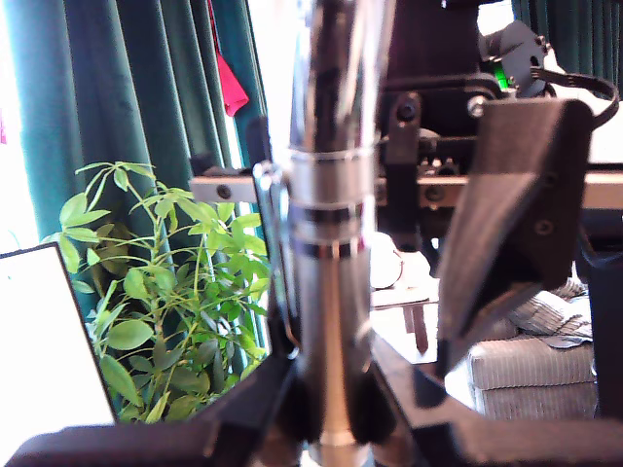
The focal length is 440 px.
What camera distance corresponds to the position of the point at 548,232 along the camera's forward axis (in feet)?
0.50

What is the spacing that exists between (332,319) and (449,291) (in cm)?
3.9

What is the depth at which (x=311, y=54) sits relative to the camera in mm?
69

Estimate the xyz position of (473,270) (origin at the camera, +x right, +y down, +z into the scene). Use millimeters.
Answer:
(39, 7, 115)

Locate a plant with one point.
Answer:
(166, 303)

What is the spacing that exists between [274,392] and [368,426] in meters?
0.03

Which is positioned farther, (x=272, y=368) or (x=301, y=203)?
(x=272, y=368)

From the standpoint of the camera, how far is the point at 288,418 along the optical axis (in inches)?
3.76

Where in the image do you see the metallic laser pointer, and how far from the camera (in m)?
[331, 195], 0.079 m

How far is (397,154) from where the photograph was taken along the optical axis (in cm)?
17.0

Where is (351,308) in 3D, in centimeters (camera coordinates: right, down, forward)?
(0.6, 1.3, 8.9)

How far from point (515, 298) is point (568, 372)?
2194mm

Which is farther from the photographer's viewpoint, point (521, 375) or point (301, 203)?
point (521, 375)

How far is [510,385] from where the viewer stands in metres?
2.04

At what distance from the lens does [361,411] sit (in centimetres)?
9.7

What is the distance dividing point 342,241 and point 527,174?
78mm

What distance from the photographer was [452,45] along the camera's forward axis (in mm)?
204

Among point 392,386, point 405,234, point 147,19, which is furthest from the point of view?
point 147,19

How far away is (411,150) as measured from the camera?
16.8 cm
